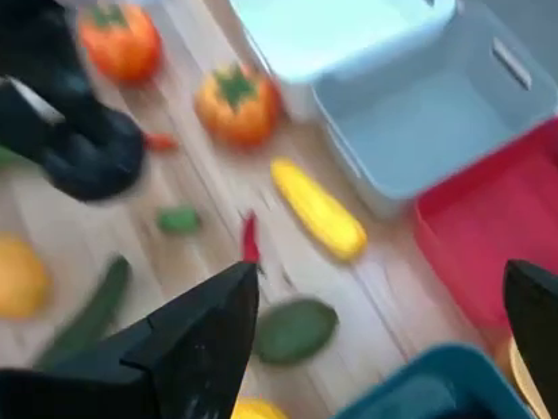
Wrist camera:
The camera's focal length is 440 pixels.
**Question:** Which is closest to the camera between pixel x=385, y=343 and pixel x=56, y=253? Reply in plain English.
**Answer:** I'd say pixel x=385, y=343.

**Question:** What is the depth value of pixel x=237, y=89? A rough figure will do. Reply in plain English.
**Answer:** The depth is 0.41m.

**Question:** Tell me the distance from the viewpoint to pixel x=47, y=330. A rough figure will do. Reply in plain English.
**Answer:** I'd say 0.41m.

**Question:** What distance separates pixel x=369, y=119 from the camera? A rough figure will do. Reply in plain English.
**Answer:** Looks like 0.46m.

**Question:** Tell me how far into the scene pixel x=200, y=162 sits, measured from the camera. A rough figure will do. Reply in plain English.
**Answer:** It's roughly 0.46m from the lens.

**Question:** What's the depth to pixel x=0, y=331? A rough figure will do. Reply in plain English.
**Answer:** About 0.41m from the camera.

